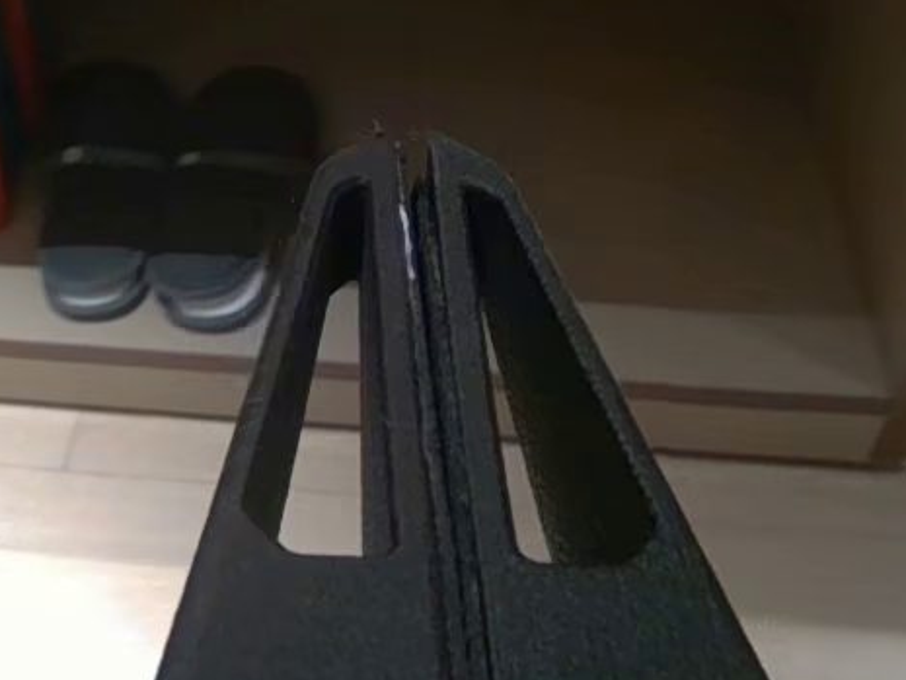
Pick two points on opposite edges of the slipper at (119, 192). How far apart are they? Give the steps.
Actual size ≈ 9.0 cm
Edge pixels: (47, 187), (163, 196)
Size in the image = √((163 - 47)² + (196 - 187)²) = 116 px
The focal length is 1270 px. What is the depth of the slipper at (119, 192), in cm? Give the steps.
Distance from the camera = focal length · actual size / size in the image = 1270 · 9.0 / 116 = 98.5 cm
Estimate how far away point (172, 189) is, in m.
0.96
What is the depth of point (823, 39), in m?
1.04
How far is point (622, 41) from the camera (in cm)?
113.1
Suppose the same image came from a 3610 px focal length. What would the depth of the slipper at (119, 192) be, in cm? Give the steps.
Distance from the camera = focal length · actual size / size in the image = 3610 · 9.0 / 116 = 280.1 cm
